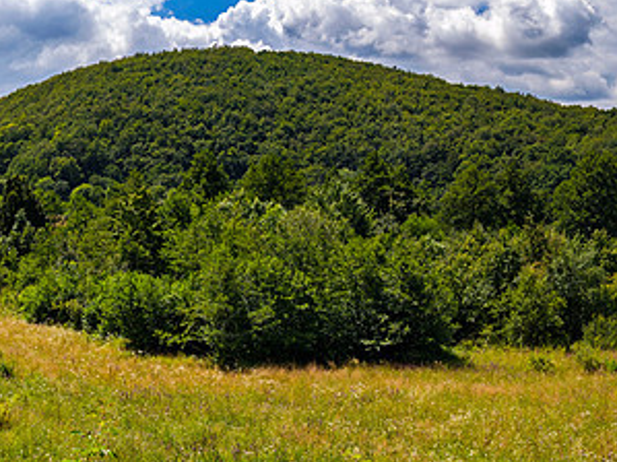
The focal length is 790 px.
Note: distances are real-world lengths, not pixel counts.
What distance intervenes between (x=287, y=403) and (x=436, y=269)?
57.4 feet

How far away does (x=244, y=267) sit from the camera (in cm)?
3105

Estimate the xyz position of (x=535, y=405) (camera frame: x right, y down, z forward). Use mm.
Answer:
(5686, 4340, 19778)

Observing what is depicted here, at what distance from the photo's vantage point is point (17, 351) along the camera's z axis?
25.5 m

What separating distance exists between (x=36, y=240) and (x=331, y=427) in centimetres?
4761

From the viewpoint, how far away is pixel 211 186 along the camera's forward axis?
70.9 metres

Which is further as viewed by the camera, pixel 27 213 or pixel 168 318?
pixel 27 213

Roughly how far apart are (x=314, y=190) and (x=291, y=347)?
4086 centimetres

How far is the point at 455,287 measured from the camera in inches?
1755

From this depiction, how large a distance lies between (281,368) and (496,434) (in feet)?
45.7

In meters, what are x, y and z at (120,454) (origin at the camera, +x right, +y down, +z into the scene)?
(-2.83, 3.38, 12.10)

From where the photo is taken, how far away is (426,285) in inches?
1316

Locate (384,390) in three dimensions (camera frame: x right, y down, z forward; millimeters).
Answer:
(2145, 4423, 22029)

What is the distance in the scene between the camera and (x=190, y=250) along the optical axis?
40.6 metres

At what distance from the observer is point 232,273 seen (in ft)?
100

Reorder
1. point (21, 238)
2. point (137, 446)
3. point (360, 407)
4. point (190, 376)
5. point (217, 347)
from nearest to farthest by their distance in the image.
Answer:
1. point (137, 446)
2. point (360, 407)
3. point (190, 376)
4. point (217, 347)
5. point (21, 238)

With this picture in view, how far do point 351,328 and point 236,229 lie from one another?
10709 millimetres

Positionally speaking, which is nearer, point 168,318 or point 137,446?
point 137,446

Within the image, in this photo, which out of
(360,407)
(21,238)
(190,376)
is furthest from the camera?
(21,238)

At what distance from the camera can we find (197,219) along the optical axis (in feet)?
160

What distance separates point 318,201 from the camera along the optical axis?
65.8m

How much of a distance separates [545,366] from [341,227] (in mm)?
21713

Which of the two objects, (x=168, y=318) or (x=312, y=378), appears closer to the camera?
(x=312, y=378)
